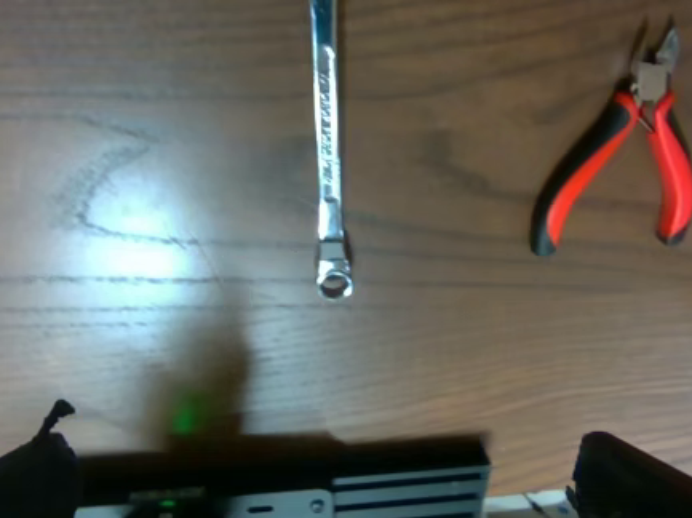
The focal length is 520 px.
[request] To bring the pliers @ (643,90) within the gripper's grasp, should the gripper travel toward the camera image's right side?
[reply] yes
[request] To slide the pliers @ (643,90) to the nearest side edge of the photo, which way should it move, left or right?
[reply] right
